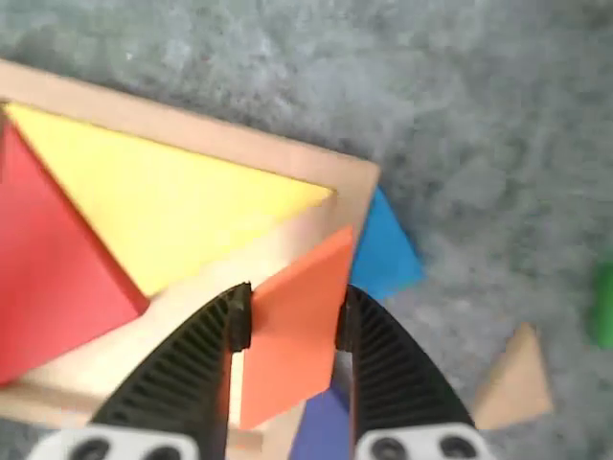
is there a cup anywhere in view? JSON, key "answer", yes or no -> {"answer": "no"}
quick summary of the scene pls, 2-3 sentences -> A gripper with black fingers is holding an orange piece over a shallow wooden tray that has red and yellow pieces in it. More coloured pieces lie outside the tray on a mottled grey surface.
If I'm looking through this camera, how far away is the tan triangle located at <517, 384>? Say it as you would aloud. -> fifteen centimetres
What's the range from the camera to the yellow triangle located at <164, 201>? Say it as you would aloud. -> thirteen centimetres
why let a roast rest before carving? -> Resting lets the juices settle so less runs out when you slice it.
Which one's further back, the spot at <258, 339> or the spot at <516, 354>? -> the spot at <516, 354>
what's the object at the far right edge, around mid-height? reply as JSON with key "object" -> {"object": "green piece, partly out of frame"}
